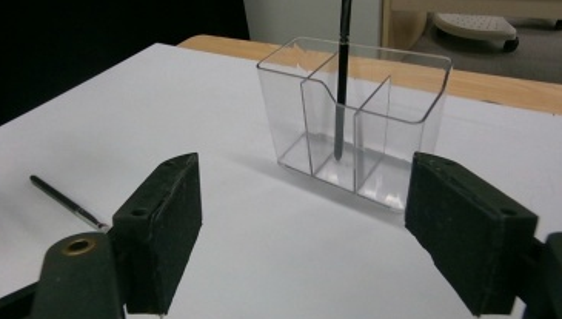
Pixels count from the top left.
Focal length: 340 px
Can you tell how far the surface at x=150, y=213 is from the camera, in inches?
2.6 in
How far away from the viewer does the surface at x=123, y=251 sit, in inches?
2.6 in
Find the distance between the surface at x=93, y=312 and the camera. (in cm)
4.8 cm
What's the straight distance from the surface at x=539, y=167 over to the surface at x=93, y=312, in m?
0.324 m
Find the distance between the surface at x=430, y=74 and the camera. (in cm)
23.5 cm
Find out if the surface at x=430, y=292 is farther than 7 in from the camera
yep
